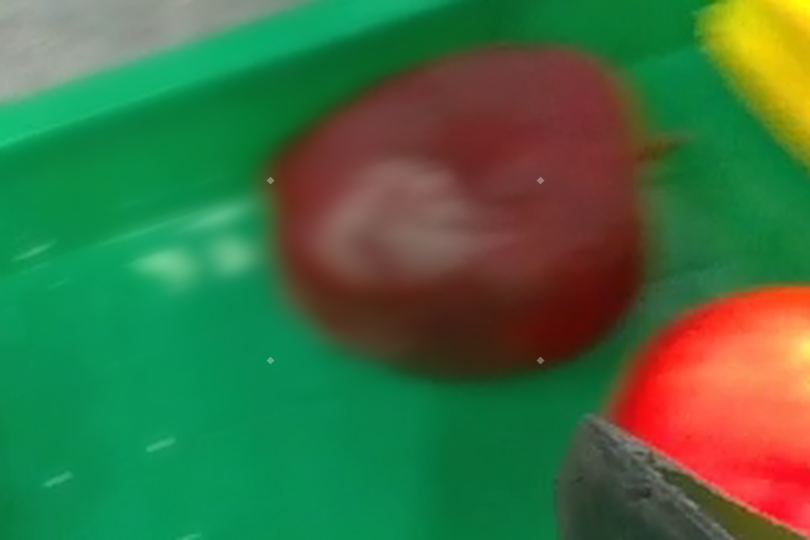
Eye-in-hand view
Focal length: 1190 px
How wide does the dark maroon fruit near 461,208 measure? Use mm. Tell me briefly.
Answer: To grasp the dark maroon fruit near 461,208, the gripper must open about 78 mm.
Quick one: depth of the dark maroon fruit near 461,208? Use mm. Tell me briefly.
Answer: The camera sees the dark maroon fruit near 461,208 at a depth of 241 mm.
